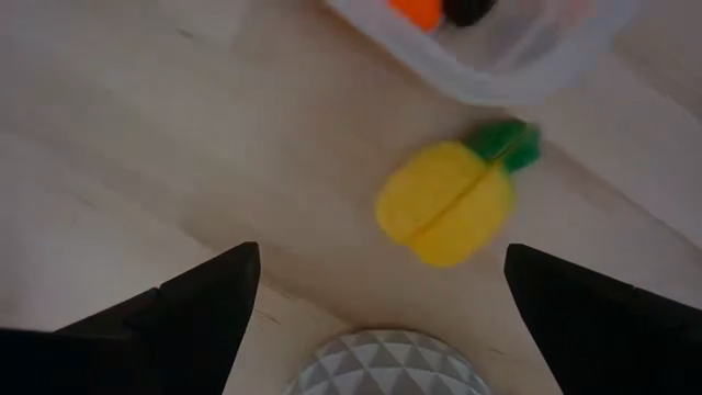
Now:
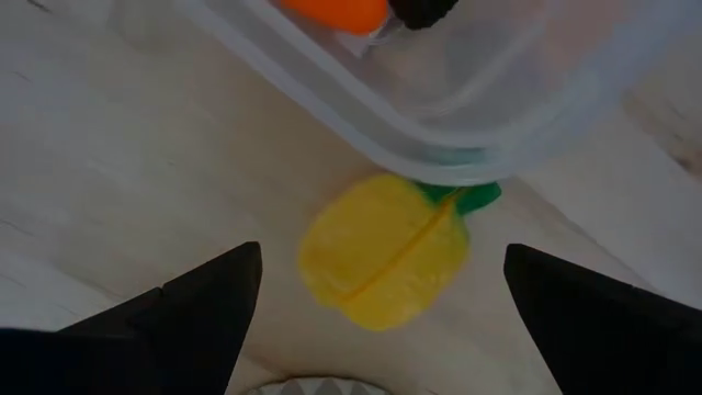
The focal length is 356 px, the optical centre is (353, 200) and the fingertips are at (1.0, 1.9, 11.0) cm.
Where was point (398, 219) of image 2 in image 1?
[453, 176]
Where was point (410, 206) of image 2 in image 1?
[463, 165]
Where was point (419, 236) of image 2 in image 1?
[473, 185]
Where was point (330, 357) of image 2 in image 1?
[396, 310]
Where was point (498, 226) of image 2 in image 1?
[540, 187]
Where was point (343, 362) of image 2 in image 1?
[410, 314]
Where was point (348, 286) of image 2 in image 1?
[416, 226]
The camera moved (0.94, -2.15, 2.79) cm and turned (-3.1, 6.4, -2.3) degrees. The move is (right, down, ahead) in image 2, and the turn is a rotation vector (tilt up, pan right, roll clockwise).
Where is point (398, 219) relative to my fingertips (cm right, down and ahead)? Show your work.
In image 1: (453, 176)
Lens distortion: small
Corrected for the turn = (453, 176) rotated by (3.1, -6.4, 2.3) degrees = (413, 161)
Shift in y = 161 - 219 = -58 px
Pixels from centre = 161 - 200 = -39 px
Depth = (focal length * move down - pixels from centre * move ahead) / shift = (356 * (-2.15) - (-39) * 2.79) / (-58) = (-765.4 - (-108.81)) / (-58) = -656.59 / (-58) = 11.3 cm
Right of the camera = (x - centre x) * depth / focal length = (398 - 353) * 11.3 / 356 = 1.4 cm
Down from the camera = (y - centre y) * depth / focal length = (219 - 200) * 11.3 / 356 = 0.6 cm
From the fingertips = (right, down, depth) - fingertips = (1.4, 0.6, 11.3) - (1.0, 1.9, 11.0) = (0.4, -1.3, 0.3) cm
Would closing now pinch that exact spot? maybe
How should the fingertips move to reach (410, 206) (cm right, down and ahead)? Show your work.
In image 1: (463, 165)
Lens distortion: small
Corrected for the turn = (463, 165) rotated by (3.1, -6.4, 2.3) degrees = (423, 150)
Shift in y = 150 - 206 = -56 px
Pixels from centre = 150 - 200 = -50 px
Depth = (focal length * move down - pixels from centre * move ahead) / shift = (356 * (-2.15) - (-50) * 2.79) / (-56) = (-765.4 - (-139.5)) / (-56) = -625.9 / (-56) = 11.2 cm
Right of the camera = (x - centre x) * depth / focal length = (410 - 353) * 11.2 / 356 = 1.8 cm
Down from the camera = (y - centre y) * depth / focal length = (206 - 200) * 11.2 / 356 = 0.2 cm
From the fingertips = (right, down, depth) - fingertips = (1.8, 0.2, 11.2) - (1.0, 1.9, 11.0) = (0.8, -1.7, 0.2) cm
Would closing now pinch that exact spot? maybe
